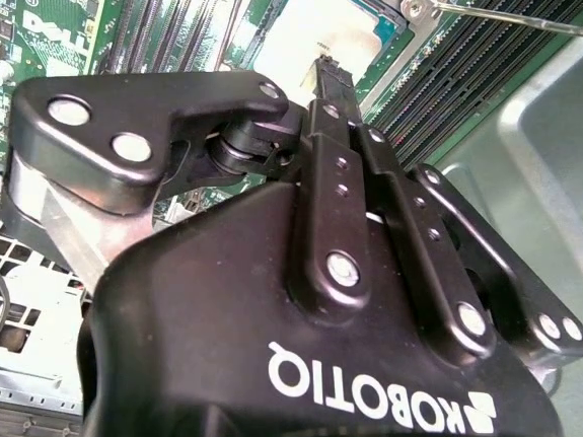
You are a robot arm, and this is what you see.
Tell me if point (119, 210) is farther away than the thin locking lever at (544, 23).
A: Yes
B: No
B
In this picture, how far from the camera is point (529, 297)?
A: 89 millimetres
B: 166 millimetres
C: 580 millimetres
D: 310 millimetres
A
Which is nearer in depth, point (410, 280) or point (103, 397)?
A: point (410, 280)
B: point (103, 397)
B
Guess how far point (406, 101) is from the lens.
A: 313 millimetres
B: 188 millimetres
B
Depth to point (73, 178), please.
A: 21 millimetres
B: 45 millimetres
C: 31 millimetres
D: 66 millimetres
D
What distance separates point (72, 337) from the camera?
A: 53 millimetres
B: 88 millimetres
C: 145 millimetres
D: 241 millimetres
D
